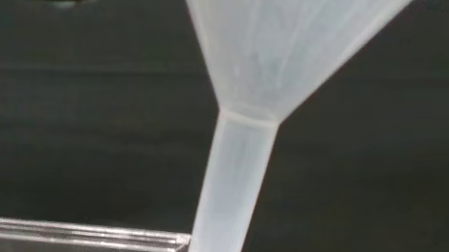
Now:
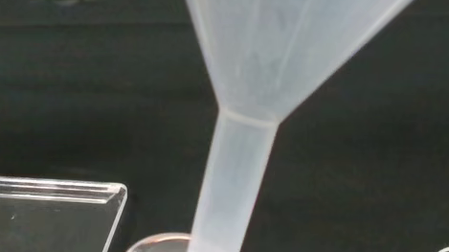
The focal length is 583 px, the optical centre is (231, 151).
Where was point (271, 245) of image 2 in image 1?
out of view
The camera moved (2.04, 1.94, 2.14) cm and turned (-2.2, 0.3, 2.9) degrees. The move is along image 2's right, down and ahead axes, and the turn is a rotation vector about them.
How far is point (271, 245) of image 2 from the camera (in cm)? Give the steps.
Same point in image 1: out of view, so can't triangulate
Depth by eye ≈ 26.1 cm
